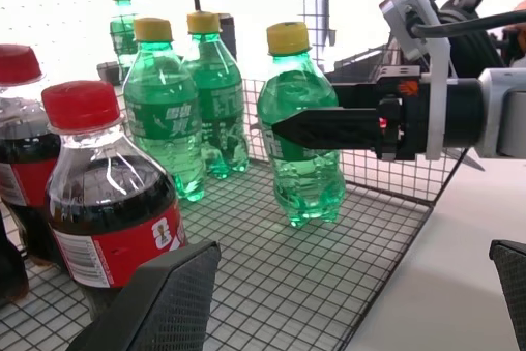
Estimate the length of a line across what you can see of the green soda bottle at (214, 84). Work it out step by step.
Actual size ≈ 15.5 cm
Edges: (199, 11), (233, 170)
Size in pixels = √((233 - 199)² + (170 - 11)²) = 163 px
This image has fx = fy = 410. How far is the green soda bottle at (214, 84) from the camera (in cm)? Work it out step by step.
Distance = focal length · actual size / size in pixels = 410 · 15.5 / 163 = 39.0 cm
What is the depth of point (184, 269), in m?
0.082
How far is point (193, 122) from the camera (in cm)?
35.5
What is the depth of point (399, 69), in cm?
29.2
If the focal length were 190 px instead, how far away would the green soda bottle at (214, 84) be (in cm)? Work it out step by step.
Distance = focal length · actual size / size in pixels = 190 · 15.5 / 163 = 18.1 cm
